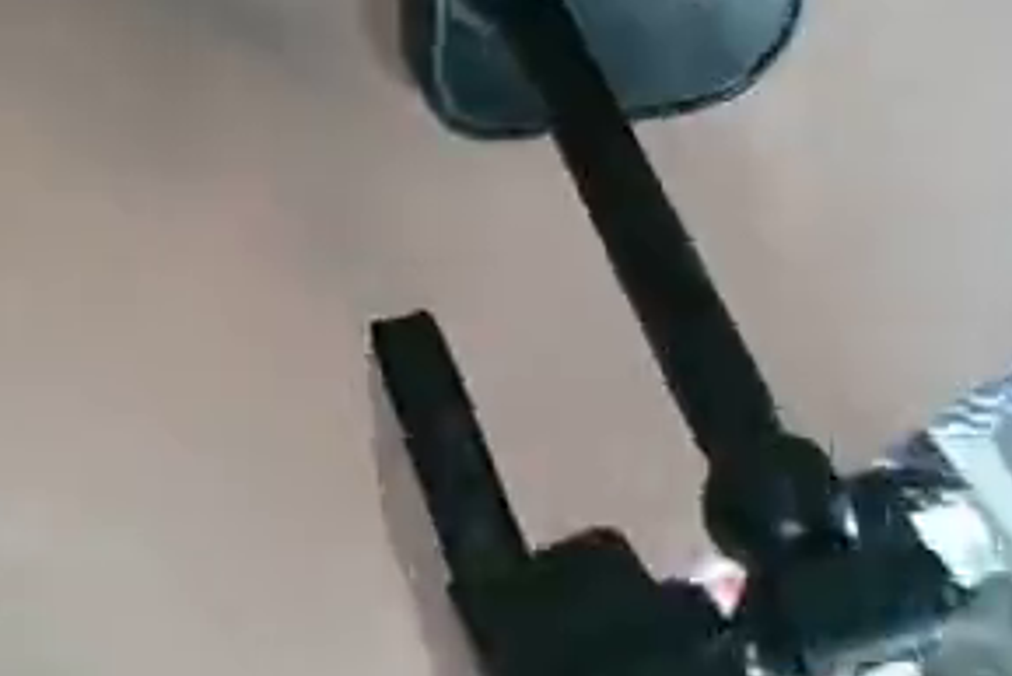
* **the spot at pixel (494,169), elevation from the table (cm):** 0
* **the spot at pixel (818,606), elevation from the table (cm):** 21
